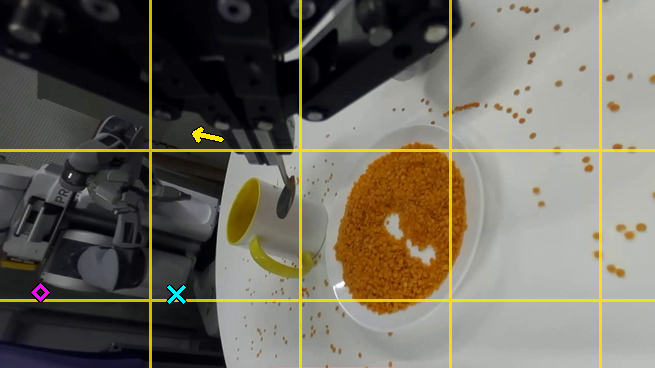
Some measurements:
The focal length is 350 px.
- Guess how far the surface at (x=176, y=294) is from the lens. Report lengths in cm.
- Approx. 190.5 centimetres
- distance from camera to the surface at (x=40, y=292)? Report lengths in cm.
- Approx. 207.0 centimetres
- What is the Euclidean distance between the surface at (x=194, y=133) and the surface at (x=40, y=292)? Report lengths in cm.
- Approx. 129.8 centimetres
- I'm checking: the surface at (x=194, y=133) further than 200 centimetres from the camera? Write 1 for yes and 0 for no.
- 1
